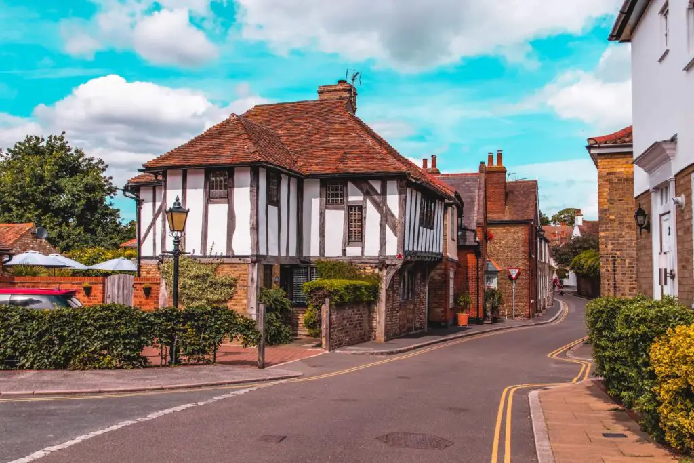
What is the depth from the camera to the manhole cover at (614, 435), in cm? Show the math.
Opposite edges: (602, 435), (626, 435)
Physical span across the view ≈ 33.1 cm
Span in the image = 626 − 602 = 24 px
Focal length ≈ 660 px
Depth = focal length × physical span / span in the image = 660 × 33.1 / 24 = 910.2 cm
